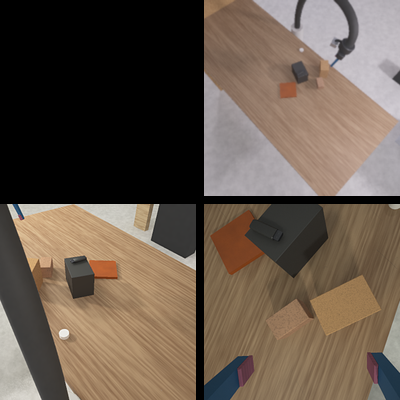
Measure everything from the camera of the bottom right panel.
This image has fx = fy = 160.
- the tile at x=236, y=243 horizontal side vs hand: Left.
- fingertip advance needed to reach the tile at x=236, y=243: 24.8 centimetres.
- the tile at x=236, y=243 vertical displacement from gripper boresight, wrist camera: 11.5 centimetres up.
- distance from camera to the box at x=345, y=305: 19.7 centimetres.
